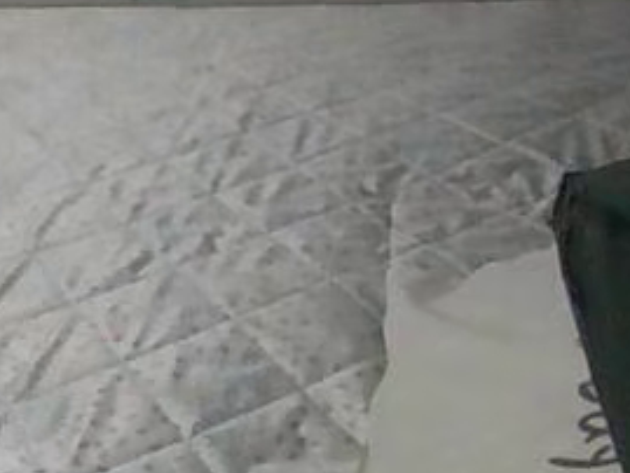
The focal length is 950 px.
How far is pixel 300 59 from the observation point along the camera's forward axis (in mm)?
1219

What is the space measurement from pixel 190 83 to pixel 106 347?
0.51 meters

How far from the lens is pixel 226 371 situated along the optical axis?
0.73 m

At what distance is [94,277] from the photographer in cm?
83.2

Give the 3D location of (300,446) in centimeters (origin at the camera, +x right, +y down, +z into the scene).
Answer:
(-1.2, 14.1, 66.6)

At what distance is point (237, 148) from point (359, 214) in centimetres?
18.6

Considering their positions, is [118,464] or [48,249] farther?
[48,249]

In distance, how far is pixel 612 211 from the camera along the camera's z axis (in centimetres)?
9.7

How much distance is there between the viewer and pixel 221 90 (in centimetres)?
115.8

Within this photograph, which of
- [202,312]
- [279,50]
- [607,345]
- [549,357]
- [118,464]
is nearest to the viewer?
[607,345]

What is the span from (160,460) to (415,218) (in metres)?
0.35

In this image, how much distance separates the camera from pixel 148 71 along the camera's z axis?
1.22 m

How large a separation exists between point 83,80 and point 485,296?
76.1 centimetres

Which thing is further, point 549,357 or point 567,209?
point 549,357

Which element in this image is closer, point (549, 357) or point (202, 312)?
point (549, 357)

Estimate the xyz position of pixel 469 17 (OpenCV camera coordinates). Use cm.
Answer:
(20.5, -29.5, 129.9)

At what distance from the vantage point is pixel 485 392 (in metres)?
0.51

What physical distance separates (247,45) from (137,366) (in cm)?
64.7

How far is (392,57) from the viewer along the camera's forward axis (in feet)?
3.96

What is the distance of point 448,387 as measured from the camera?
53.9cm

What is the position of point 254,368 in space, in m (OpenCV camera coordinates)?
(-0.048, 0.099, 0.730)

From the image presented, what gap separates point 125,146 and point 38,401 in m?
0.41

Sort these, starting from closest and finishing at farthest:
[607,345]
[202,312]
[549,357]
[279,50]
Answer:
[607,345] < [549,357] < [202,312] < [279,50]
